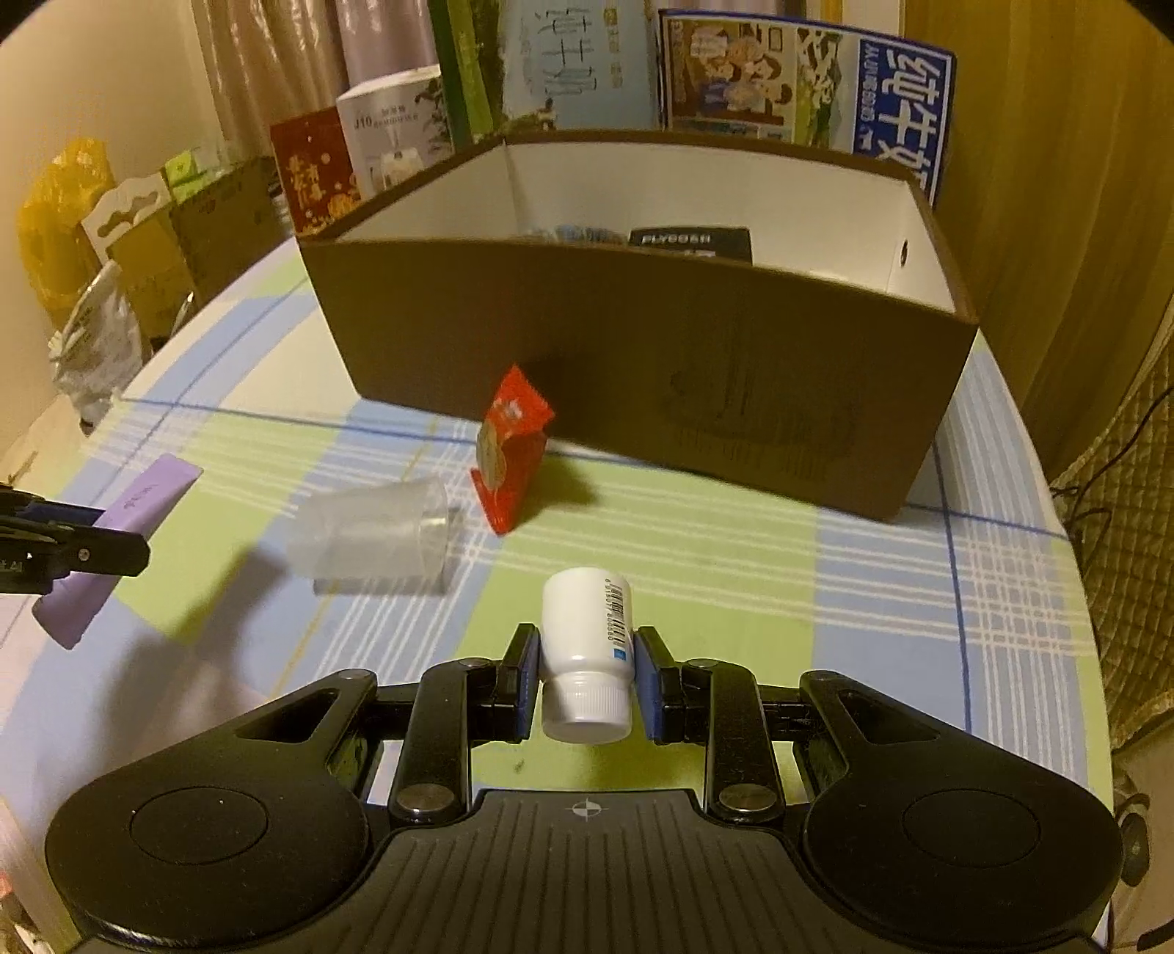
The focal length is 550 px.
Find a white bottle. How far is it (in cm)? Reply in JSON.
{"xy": [588, 646], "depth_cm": 12.9}
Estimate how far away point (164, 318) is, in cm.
94.3
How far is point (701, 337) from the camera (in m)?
0.215
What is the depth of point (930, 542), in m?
0.238
